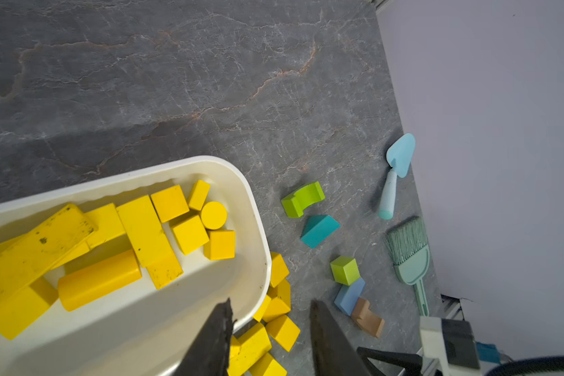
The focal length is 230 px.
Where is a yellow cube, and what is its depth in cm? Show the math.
Location: (170, 204)
Edges: (164, 189), (175, 217)
Apparent size = √((175 - 164)² + (217 - 189)²) = 30 px
Real size ≈ 3.0 cm
Distance = focal length · real size / apparent size = 230 · 3.0 / 30 = 23.0 cm
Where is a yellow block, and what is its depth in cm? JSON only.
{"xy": [9, 272], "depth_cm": 16.9}
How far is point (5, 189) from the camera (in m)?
0.206
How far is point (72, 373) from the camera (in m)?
0.213
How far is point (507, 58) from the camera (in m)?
0.406
